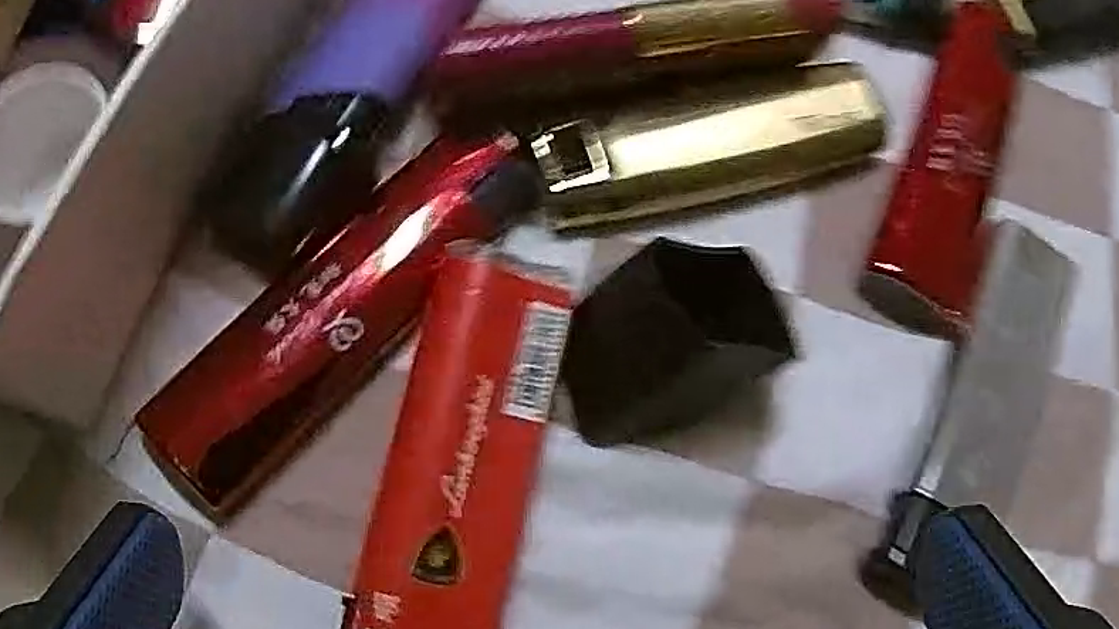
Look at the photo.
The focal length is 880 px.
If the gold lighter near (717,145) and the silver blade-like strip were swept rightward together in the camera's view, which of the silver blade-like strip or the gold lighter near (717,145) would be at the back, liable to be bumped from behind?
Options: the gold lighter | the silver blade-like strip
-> the gold lighter
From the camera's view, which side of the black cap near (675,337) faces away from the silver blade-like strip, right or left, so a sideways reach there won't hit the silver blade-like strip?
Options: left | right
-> left
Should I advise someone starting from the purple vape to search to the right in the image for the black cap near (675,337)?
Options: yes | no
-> yes
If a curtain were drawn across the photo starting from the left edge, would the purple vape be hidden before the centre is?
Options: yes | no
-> yes
